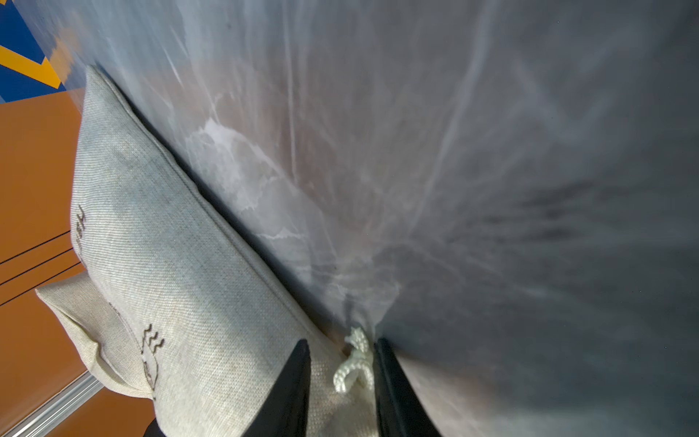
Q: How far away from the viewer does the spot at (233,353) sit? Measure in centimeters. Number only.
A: 10.4
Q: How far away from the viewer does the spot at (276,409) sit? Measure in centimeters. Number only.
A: 6.4
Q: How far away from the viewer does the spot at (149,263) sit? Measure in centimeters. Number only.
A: 12.1
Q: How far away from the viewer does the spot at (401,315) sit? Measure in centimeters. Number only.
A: 7.8
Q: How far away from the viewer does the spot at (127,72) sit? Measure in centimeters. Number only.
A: 12.6
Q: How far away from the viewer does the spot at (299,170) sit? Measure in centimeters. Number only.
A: 7.4
